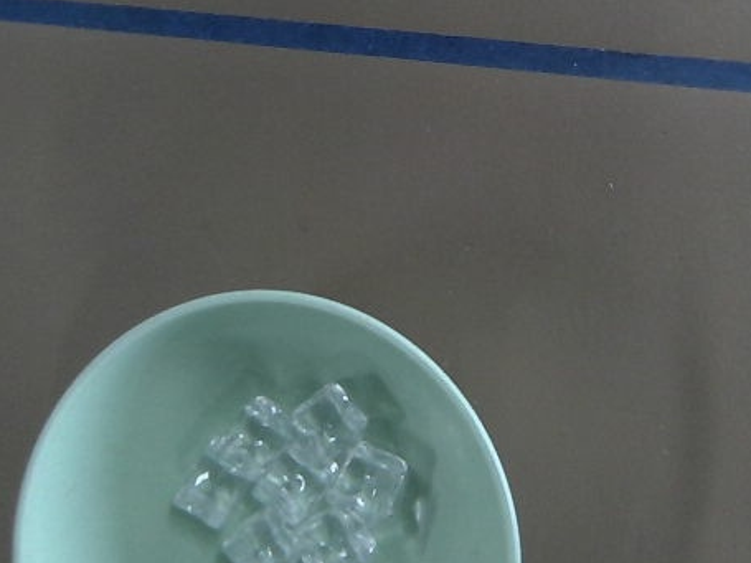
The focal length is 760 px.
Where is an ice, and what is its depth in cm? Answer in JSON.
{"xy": [329, 425], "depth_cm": 24.2}
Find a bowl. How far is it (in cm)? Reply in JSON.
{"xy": [98, 524], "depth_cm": 22.2}
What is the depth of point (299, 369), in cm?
24.0
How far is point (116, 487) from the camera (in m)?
0.226
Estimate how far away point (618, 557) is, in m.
0.238
